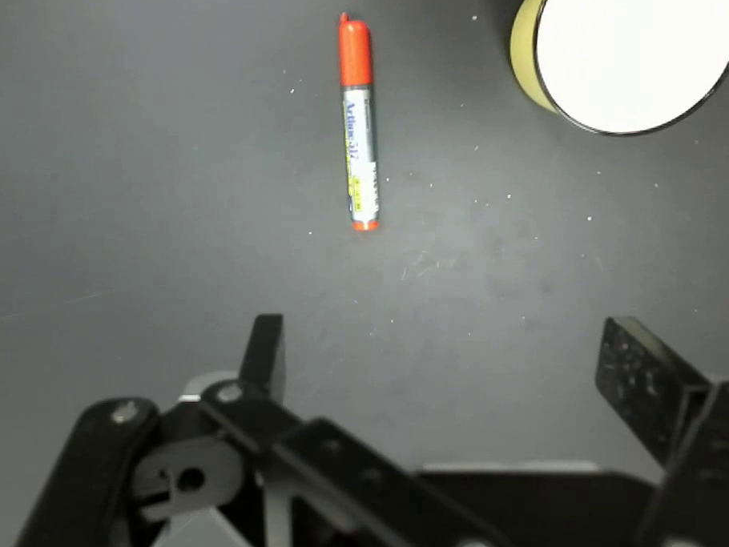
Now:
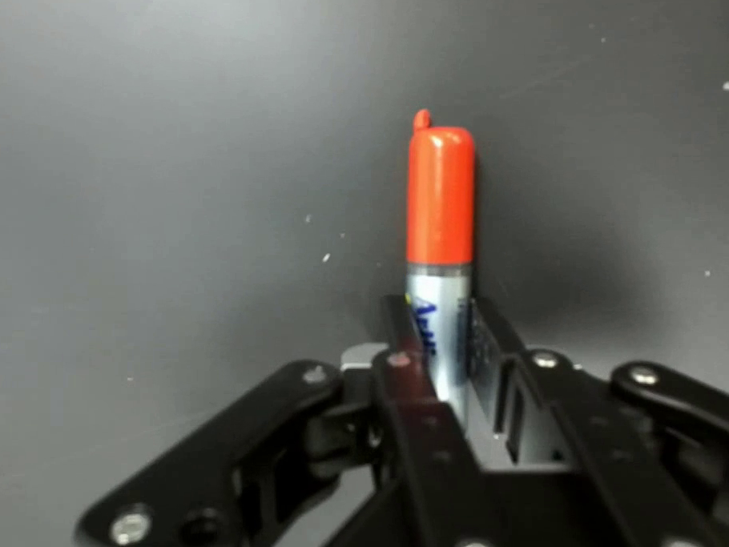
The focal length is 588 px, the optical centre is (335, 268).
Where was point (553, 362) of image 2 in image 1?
on the gripper
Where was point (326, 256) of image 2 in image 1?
[291, 90]
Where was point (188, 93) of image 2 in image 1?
[226, 4]
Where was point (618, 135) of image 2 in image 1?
[427, 37]
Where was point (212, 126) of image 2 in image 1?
[237, 21]
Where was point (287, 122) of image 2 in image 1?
[274, 22]
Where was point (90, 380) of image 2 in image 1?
[175, 148]
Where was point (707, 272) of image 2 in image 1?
[463, 105]
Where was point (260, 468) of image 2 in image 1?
on the gripper
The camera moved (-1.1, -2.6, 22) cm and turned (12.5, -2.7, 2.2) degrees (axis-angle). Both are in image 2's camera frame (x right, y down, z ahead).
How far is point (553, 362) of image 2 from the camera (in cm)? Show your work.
Match in image 1: it moves with the camera, so can't triangulate
Depth by eye ≈ 12.7 cm
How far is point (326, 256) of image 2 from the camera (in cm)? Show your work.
Match in image 1: (291, 90)
Lens distortion: small
Without the rotation = (291, 90) rotated by (-12.5, 2.7, -2.2) degrees = (316, 225)
Disparity in y = 225 - 256 = -31 px
Pixels from centre = 225 - 268 = -43 px
Depth = (focal length * move down - pixels from centre * move ahead) / disparity = (588 * (-2.6) - (-43) * 22) / (-31) = (-1528.8 - (-946)) / (-31) = -582.8 / (-31) = 18.8 cm
